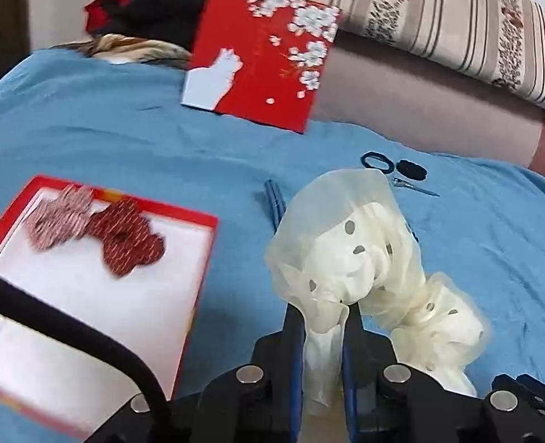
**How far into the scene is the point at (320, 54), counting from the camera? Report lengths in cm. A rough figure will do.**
52 centimeters

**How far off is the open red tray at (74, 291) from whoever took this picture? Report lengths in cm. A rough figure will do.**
30 centimeters

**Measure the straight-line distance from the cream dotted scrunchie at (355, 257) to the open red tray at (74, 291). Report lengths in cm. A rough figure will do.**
31 centimeters

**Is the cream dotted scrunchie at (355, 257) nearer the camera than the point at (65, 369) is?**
Yes

